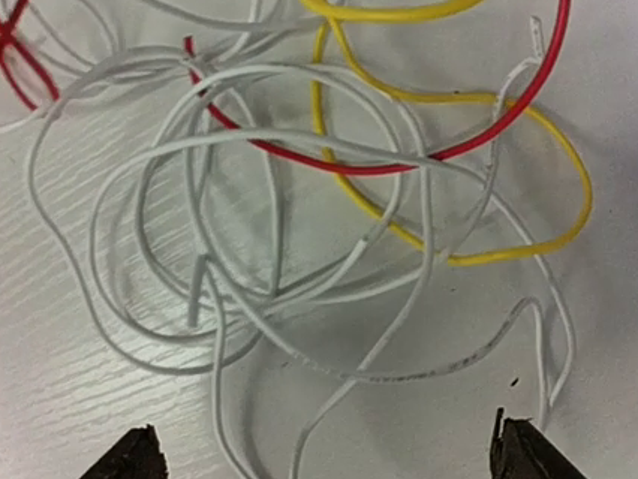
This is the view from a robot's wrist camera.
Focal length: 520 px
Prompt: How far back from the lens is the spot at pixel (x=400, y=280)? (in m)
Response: 0.116

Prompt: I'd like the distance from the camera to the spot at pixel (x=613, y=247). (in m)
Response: 0.113

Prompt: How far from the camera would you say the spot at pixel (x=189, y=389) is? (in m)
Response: 0.120

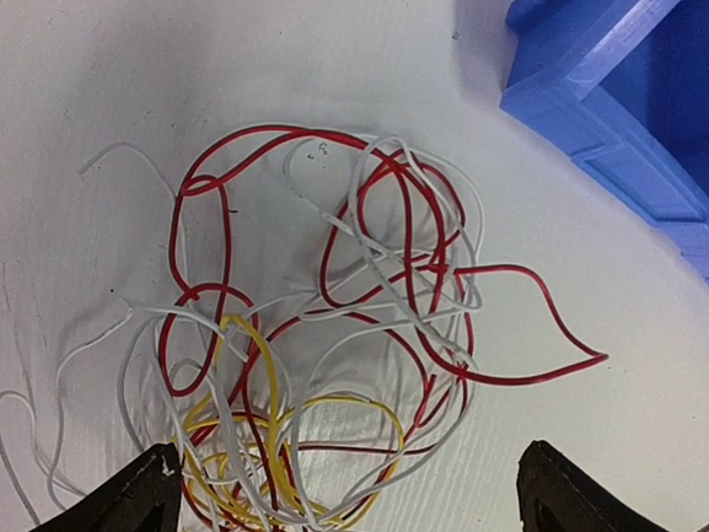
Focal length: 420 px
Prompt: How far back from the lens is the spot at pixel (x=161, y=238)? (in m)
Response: 0.135

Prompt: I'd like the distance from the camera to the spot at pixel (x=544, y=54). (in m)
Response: 0.135

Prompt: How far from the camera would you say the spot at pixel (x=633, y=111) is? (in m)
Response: 0.200

